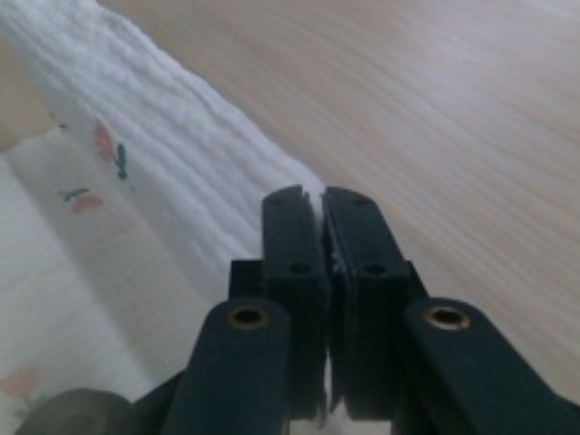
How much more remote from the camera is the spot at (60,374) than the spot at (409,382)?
My estimate is 6 inches.
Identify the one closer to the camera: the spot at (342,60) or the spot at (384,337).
the spot at (384,337)
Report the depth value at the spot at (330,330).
It's roughly 3 inches from the lens.
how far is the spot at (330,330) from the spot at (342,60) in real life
Roughly 12 inches in a straight line.
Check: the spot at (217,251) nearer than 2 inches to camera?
no
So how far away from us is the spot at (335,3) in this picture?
Somewhere near 17 inches.
